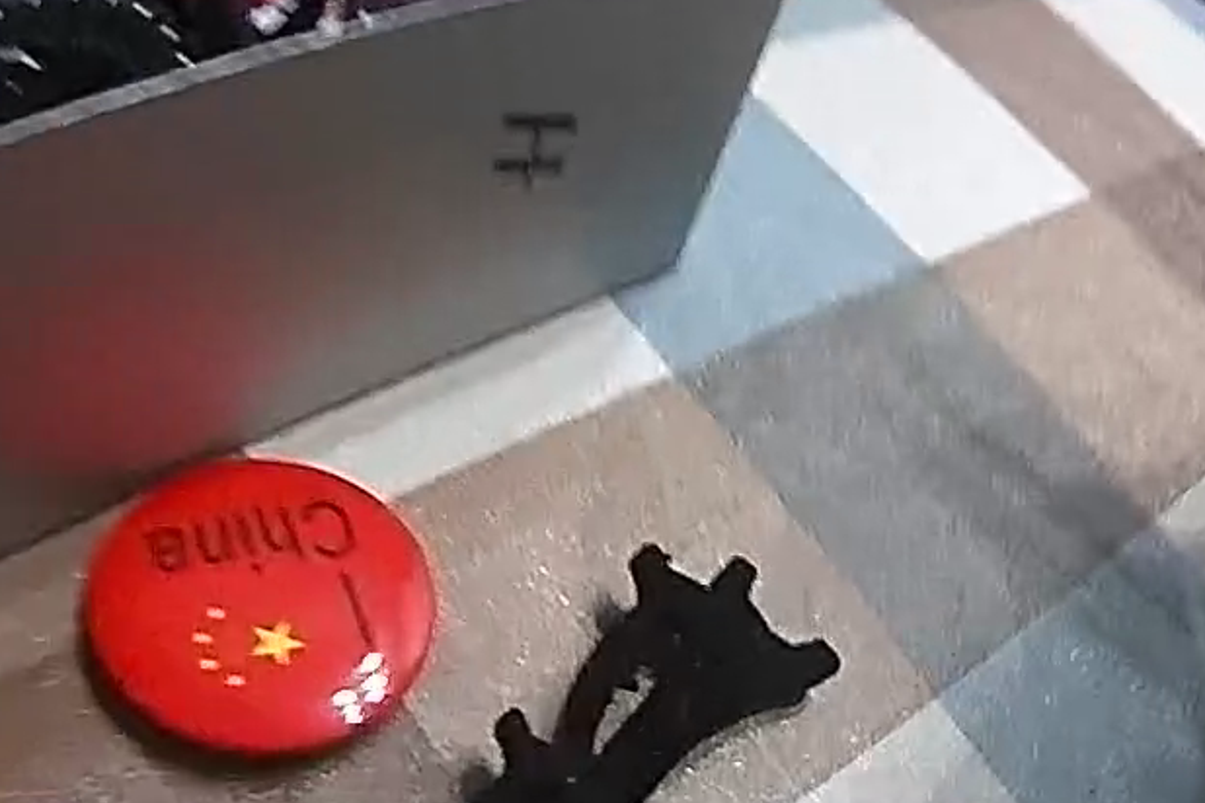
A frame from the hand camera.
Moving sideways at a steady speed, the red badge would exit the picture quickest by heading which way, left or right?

left

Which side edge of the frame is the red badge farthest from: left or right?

right

